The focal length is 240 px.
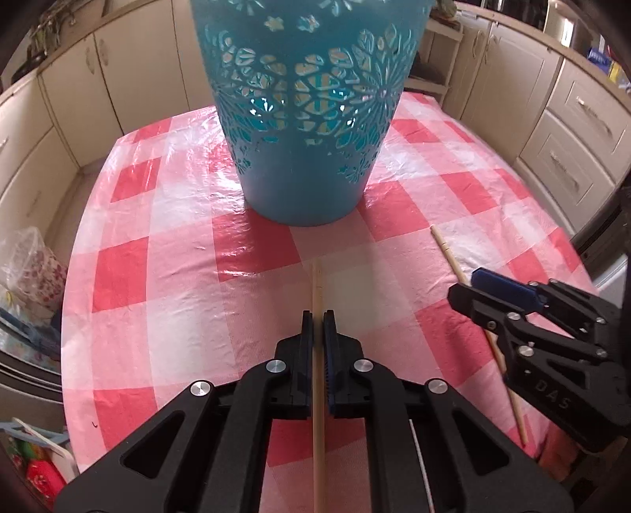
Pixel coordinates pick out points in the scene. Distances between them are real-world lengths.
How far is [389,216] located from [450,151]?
0.528ft

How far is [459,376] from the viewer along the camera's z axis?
11.7 cm

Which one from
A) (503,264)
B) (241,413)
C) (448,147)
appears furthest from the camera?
(448,147)

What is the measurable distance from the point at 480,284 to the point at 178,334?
7.66 inches

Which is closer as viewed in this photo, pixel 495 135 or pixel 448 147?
pixel 448 147

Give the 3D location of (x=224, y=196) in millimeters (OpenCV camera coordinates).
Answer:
(-73, -49, 185)

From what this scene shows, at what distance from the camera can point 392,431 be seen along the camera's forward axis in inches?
1.81

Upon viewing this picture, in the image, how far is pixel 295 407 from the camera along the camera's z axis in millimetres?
62

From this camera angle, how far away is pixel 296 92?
0.273ft

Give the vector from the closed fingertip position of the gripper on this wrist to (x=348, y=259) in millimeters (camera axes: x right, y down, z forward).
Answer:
(23, -33, 29)

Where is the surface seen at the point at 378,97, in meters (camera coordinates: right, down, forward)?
(0.031, -0.076, 0.095)

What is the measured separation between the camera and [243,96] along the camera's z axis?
89 millimetres

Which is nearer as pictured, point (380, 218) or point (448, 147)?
point (380, 218)

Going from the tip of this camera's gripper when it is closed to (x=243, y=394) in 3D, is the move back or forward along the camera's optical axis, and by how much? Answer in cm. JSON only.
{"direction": "back", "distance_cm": 7.0}

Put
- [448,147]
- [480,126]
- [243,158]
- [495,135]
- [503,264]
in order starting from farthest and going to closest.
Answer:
[480,126], [495,135], [448,147], [503,264], [243,158]

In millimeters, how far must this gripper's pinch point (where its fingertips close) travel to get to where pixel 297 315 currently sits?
11

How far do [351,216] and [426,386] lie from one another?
0.137 metres

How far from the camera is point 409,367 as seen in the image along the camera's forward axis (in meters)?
0.122

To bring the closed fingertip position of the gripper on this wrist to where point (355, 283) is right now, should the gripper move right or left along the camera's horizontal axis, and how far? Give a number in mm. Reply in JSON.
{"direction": "right", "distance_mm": 27}

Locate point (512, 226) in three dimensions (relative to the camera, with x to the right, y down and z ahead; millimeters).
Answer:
(205, -31, 187)

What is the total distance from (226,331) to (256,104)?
0.120 metres

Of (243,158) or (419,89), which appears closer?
(243,158)

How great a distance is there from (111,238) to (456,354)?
0.274 meters

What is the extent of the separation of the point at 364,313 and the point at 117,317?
166 mm

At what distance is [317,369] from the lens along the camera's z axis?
0.117 metres

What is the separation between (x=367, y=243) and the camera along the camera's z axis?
168 mm

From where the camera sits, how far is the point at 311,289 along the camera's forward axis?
14.7 cm
